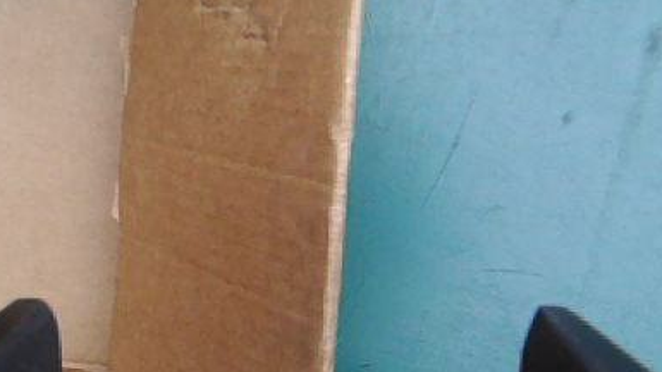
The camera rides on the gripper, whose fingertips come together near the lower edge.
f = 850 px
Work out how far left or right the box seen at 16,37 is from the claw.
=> left 9.2 centimeters
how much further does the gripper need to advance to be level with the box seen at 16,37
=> 18.3 centimeters
